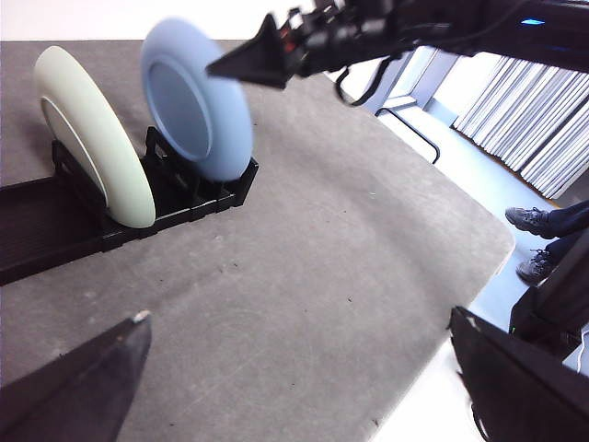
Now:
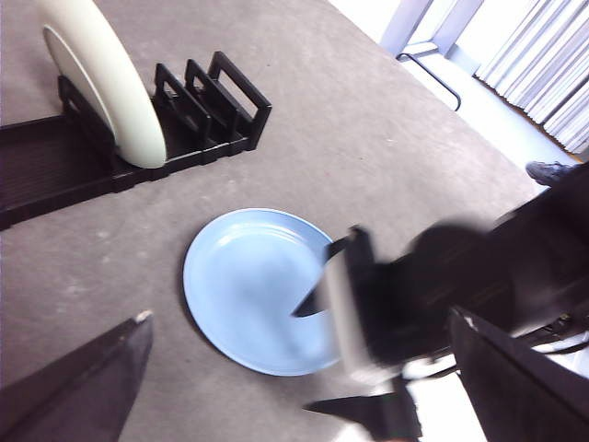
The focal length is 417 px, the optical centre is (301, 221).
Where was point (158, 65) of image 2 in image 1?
[150, 128]
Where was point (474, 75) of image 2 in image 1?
[452, 126]
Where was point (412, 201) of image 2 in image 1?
[395, 252]
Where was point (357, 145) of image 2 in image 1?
[341, 198]
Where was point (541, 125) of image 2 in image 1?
[518, 173]
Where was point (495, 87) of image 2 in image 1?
[472, 137]
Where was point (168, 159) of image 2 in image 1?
[157, 218]
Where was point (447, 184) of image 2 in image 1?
[429, 235]
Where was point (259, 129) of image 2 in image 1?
[246, 186]
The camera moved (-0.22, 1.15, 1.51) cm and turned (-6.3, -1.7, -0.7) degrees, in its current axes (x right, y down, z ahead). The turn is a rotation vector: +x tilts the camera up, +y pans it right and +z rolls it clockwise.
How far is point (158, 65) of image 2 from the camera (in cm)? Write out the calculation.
In image 1: (150, 128)
Lens distortion: small
Without the rotation = (150, 128) rotated by (6.3, 1.7, 0.7) degrees = (161, 78)
Shift in y = 78 - 65 = 13 px
Pixels from centre = 78 - 221 = -143 px
Depth = (focal length × move down - pixels from centre × move ahead) / shift = (417 × 1.15 - (-143) × 1.51) / 13 = (479.55 - (-215.93)) / 13 = 695.48 / 13 = 53.5 cm
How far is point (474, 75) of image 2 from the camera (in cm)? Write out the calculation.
In image 1: (452, 126)
Lens distortion: small
Without the rotation = (452, 126) rotated by (6.3, 1.7, 0.7) degrees = (473, 77)
Shift in y = 77 - 75 = 2 px, too small to triangulate
Depth by eye ≈ 349.6 cm
